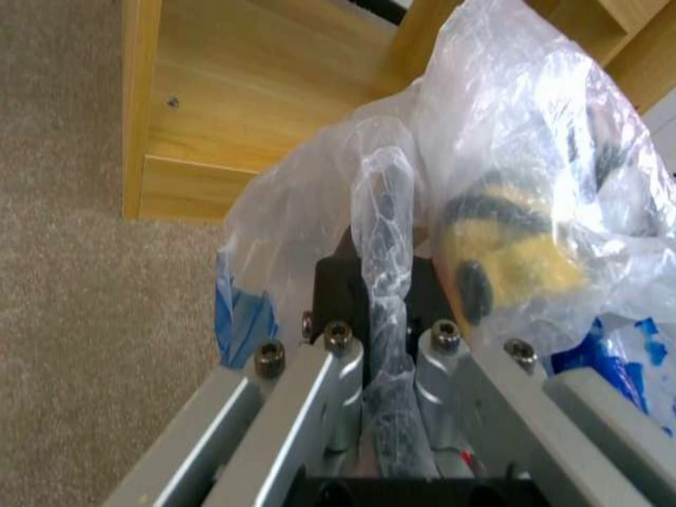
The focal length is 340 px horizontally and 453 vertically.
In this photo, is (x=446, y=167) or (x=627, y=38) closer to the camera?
(x=446, y=167)

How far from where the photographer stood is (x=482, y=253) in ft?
0.423

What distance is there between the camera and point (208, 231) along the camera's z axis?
48.0cm

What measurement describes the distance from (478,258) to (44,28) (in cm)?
62.7

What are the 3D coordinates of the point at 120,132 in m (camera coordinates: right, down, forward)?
(-0.301, -0.129, 0.471)

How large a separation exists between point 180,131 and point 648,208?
43.7cm

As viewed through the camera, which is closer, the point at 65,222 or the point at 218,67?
the point at 65,222

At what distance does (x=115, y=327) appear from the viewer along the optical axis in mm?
375

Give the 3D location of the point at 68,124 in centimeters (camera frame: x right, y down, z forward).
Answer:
(-34.7, -12.7, 43.8)

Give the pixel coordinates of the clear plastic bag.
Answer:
(384, 233)

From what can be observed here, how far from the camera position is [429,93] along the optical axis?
0.127 meters

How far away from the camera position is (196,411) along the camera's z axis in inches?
2.98

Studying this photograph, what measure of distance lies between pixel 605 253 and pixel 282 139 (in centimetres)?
46.0

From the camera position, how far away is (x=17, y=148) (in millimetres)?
396

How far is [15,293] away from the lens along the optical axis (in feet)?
1.121

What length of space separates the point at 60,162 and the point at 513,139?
1.642ft

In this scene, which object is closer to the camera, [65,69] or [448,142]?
[448,142]

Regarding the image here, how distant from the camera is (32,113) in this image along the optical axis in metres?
0.420
